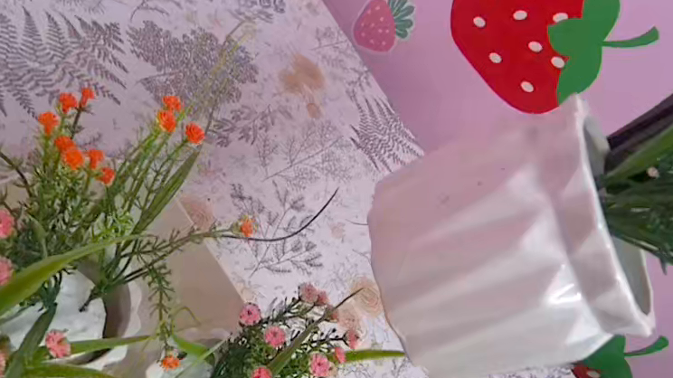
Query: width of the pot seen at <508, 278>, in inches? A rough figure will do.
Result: 3 inches
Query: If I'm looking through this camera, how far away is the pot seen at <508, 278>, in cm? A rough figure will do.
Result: 21 centimeters
